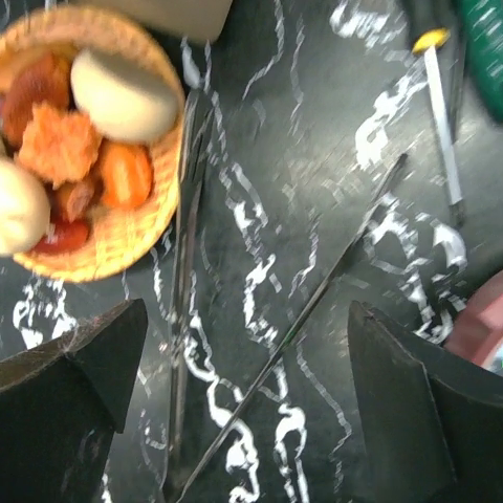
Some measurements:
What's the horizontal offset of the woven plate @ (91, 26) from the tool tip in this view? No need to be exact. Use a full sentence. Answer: The lateral move that lines the hand up with the woven plate @ (91, 26) is 10 centimeters left.
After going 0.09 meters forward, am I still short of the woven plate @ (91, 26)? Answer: Yes.
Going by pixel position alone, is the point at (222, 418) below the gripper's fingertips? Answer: Yes.
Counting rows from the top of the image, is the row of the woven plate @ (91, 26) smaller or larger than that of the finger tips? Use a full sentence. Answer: The row number is smaller for the woven plate @ (91, 26).
